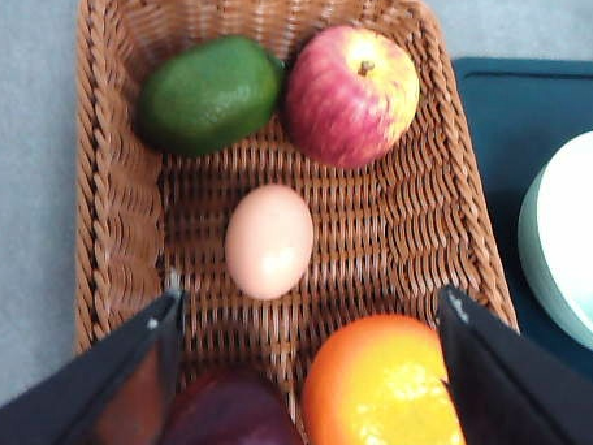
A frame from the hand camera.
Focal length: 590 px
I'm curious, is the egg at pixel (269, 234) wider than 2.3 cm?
yes

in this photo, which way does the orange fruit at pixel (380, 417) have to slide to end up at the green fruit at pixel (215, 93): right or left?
left

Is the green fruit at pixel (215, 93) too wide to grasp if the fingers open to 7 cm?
no

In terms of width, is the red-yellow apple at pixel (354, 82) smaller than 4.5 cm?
no

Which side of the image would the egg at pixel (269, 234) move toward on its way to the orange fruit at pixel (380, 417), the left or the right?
right

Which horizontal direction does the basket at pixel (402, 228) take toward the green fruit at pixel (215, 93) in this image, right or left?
left

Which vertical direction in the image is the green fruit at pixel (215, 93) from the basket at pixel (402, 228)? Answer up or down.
up

